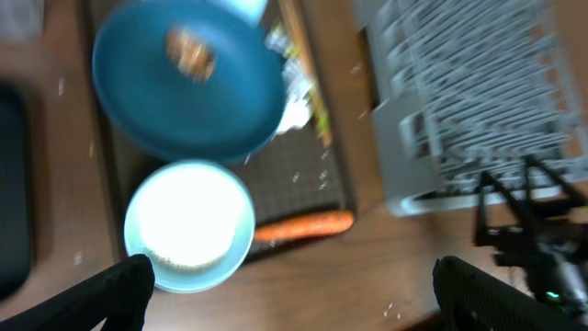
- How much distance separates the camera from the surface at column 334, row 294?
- Depth: 39.0cm.
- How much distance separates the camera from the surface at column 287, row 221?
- Depth: 36.5cm.
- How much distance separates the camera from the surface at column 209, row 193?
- Depth: 32.1cm.
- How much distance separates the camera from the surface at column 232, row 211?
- Depth: 32.6cm.
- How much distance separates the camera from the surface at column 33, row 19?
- Depth: 29.4cm.
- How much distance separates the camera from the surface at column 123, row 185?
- Depth: 30.8cm.
